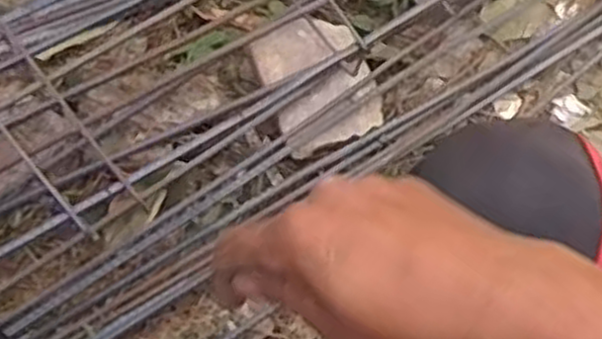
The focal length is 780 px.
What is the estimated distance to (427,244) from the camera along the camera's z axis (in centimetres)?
31.4

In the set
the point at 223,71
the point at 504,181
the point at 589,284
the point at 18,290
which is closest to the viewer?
the point at 589,284

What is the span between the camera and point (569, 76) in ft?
3.36

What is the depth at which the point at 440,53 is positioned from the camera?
3.345 ft

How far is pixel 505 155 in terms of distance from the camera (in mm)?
425

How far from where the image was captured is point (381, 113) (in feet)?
3.19

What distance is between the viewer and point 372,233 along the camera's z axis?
1.051ft

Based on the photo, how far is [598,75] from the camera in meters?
1.03

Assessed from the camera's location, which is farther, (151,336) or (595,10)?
(595,10)

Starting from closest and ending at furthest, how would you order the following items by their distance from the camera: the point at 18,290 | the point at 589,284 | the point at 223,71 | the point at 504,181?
the point at 589,284
the point at 504,181
the point at 18,290
the point at 223,71

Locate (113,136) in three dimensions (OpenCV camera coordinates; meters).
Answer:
(-0.220, -0.038, 0.919)

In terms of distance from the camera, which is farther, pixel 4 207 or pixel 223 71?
pixel 223 71

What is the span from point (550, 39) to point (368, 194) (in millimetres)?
782

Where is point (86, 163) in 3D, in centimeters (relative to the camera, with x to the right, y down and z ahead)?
(-24.8, -0.7, 90.7)

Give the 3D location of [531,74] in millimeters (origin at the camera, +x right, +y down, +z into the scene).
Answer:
(299, -123, 1017)

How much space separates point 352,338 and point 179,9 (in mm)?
759

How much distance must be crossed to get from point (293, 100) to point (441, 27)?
22.4 centimetres

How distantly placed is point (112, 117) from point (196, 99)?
110 mm

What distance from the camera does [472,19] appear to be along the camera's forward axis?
1.01 metres

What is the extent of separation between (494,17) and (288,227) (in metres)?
0.80

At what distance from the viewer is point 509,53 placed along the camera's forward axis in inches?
41.36

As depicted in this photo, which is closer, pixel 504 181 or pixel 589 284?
pixel 589 284

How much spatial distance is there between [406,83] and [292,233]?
0.73 meters
